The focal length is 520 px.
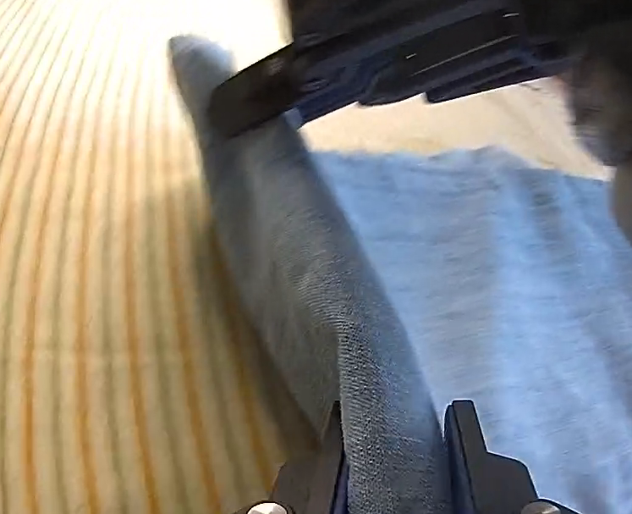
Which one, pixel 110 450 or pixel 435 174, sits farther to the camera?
pixel 435 174

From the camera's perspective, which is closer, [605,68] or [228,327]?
[605,68]

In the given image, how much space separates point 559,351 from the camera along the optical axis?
0.25 metres

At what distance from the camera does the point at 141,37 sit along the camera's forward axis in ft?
1.08

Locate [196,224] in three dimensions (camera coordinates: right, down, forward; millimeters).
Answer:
(-54, -14, 230)

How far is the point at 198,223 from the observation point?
231mm

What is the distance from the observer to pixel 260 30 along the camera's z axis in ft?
1.34

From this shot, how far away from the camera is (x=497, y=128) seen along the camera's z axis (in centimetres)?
45.5

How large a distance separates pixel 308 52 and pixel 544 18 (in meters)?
0.07

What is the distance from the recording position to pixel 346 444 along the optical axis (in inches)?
3.87

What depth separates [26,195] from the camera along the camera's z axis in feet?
0.67

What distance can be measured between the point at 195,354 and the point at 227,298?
3.1 cm

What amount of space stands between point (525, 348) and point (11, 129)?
0.28m

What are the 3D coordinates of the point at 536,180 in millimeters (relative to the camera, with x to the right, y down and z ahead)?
(163, -59, 363)

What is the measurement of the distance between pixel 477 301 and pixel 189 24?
0.30 metres

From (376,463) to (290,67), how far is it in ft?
0.38

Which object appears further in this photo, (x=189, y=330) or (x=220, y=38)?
(x=220, y=38)

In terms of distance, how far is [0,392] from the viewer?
14.6 cm

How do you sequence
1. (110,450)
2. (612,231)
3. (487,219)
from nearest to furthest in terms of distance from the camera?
(110,450)
(487,219)
(612,231)

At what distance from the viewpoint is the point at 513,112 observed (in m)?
0.51

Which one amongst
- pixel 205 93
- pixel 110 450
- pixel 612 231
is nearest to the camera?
pixel 110 450

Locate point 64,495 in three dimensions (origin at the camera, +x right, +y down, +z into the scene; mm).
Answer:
(-79, 69, 133)

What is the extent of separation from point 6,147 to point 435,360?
22.5 cm
